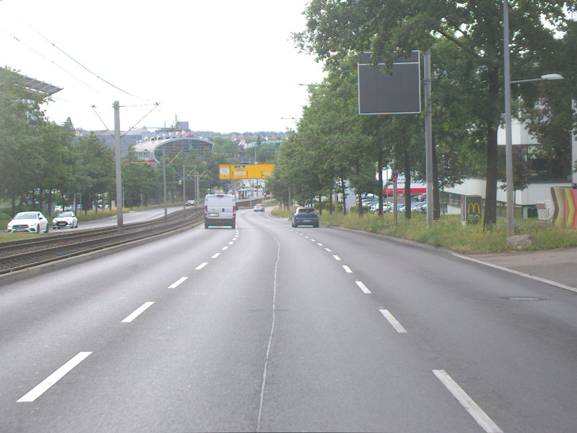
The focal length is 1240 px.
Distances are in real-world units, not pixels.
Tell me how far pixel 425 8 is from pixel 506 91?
3.64 meters

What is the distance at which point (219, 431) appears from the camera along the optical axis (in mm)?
8051

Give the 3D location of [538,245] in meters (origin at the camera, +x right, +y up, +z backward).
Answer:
(6.60, -0.75, -32.71)

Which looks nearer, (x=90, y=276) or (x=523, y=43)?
(x=90, y=276)

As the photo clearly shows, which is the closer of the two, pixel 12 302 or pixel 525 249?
pixel 12 302

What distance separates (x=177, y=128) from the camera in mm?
69920

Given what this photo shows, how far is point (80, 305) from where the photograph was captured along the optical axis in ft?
57.5

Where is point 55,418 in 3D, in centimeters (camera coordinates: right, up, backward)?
(-162, -140, -860)

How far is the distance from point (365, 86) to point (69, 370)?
40.4 meters

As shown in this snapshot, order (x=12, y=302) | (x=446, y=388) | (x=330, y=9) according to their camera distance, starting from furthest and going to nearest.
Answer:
(x=330, y=9), (x=12, y=302), (x=446, y=388)

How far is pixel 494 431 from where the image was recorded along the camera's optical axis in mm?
8181

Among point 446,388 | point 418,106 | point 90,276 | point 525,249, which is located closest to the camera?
point 446,388

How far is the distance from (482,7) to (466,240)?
6.99m

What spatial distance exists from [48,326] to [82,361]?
11.3 feet

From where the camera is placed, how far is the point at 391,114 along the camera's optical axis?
157 ft

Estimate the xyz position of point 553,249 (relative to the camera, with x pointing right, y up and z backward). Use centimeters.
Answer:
(691, -84, -3229)

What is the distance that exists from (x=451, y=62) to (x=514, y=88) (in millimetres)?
8932

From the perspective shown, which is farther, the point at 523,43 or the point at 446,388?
the point at 523,43

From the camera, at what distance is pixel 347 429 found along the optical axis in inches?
323

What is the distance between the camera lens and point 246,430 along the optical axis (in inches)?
322

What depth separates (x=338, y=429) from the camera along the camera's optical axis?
8.21 m

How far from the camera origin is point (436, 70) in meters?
47.9

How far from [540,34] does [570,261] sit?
12.1 m
